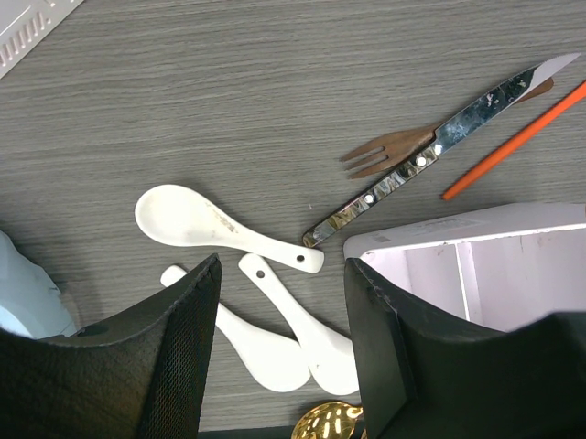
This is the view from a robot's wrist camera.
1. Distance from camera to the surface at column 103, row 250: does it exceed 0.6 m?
No
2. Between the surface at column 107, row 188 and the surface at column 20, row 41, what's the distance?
Around 0.114 m
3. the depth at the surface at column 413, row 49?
Around 0.261 m
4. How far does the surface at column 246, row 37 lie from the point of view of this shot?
Around 0.259 m
